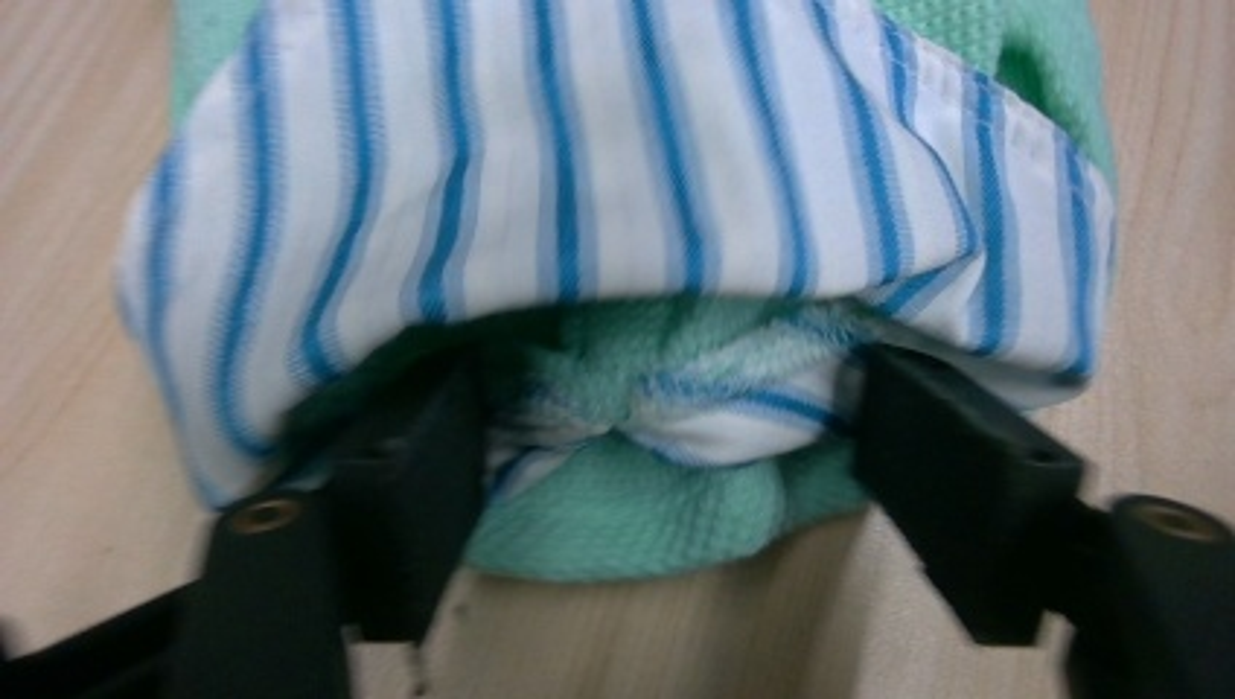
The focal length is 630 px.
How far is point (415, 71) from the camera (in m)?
0.071
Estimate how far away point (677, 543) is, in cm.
9.0
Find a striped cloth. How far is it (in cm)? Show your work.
Pixel: (447, 161)
Edges: (120, 268), (1077, 149)
Apparent size = √((1077 - 120)² + (268 - 149)²) = 964 px
Physical size ≈ 11.9 cm
Depth = focal length × physical size / apparent size = 630 × 11.9 / 964 = 7.8 cm
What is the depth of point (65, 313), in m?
0.114
